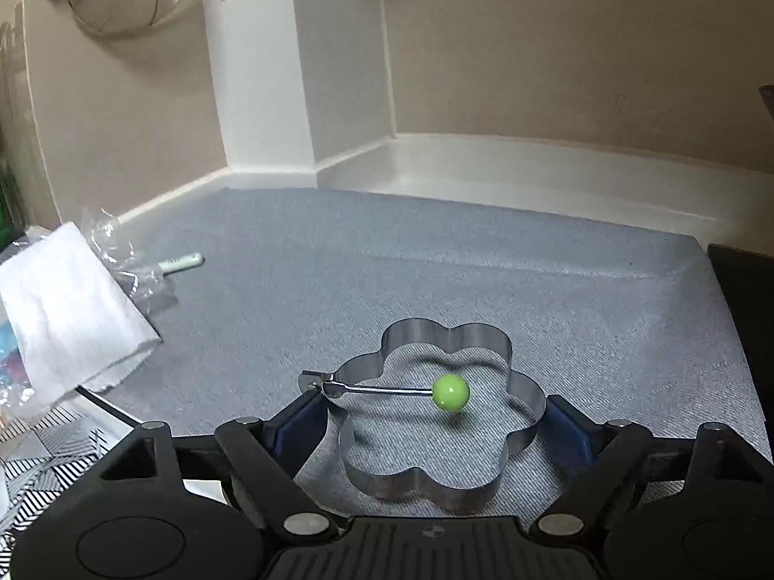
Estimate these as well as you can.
How much jaw opening does the green ball at (450,390) require? (Unit: mm) No need to be exact.
Answer:
My estimate is 12 mm.
